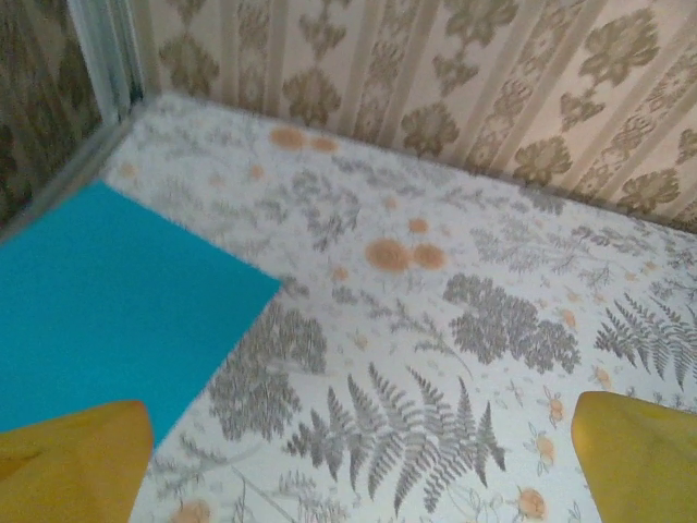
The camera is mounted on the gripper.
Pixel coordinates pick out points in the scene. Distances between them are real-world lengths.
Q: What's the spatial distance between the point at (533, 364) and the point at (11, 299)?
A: I'd say 40.4 cm.
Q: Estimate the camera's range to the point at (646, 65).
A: It's 40.5 cm away.
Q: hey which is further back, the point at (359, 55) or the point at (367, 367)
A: It's the point at (359, 55).
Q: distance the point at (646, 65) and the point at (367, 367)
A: Approximately 39.2 cm.
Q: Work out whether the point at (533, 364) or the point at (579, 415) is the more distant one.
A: The point at (533, 364) is farther.
